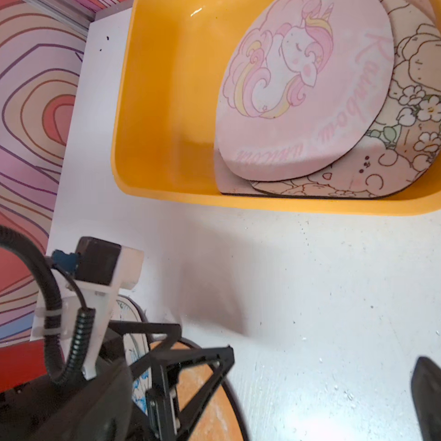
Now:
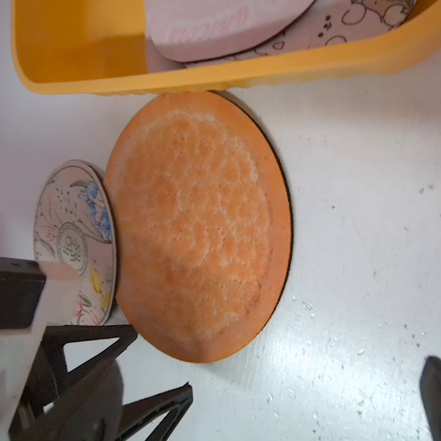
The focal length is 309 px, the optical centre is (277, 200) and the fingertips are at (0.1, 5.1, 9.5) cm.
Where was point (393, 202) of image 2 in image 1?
[424, 308]
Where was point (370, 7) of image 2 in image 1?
[401, 154]
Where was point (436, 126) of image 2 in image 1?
out of view
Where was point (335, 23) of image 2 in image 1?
[373, 163]
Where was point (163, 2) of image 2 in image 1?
[233, 129]
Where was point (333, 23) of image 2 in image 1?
[371, 162]
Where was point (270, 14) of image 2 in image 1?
[320, 151]
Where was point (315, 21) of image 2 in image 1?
[357, 159]
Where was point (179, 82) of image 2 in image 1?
[250, 207]
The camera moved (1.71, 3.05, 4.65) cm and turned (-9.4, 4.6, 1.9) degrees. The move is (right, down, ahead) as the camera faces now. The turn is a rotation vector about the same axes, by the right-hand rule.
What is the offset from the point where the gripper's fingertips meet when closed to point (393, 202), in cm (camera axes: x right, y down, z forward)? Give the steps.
Same point in image 1: (424, 308)
Lens distortion: small, but non-square pixels can throw off triangulation
Estimated depth ≈ 18.9 cm
Right of the camera = (x - centre x) * depth / focal length = (393 - 277) * 18.9 / 309 = 7.1 cm
Down from the camera = (y - centre y) * depth / focal length = (202 - 200) * 18.9 / 309 = 0.1 cm
From the fingertips = (right, down, depth) - fingertips = (7.1, 0.1, 18.9) - (0.1, 5.1, 9.5) = (7.0, -5.0, 9.4) cm
Between the fingers? no
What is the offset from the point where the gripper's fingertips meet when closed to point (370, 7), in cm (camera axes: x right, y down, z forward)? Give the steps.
Same point in image 1: (401, 154)
Lens distortion: small, but non-square pixels can throw off triangulation
Estimated depth ≈ 17.0 cm
Right of the camera ≈ 5.1 cm
Down from the camera ≈ -9.9 cm
From the fingertips = (right, down, depth) - fingertips = (5.1, -9.9, 17.0) - (0.1, 5.1, 9.5) = (5.0, -15.0, 7.5) cm
Between the fingers? no
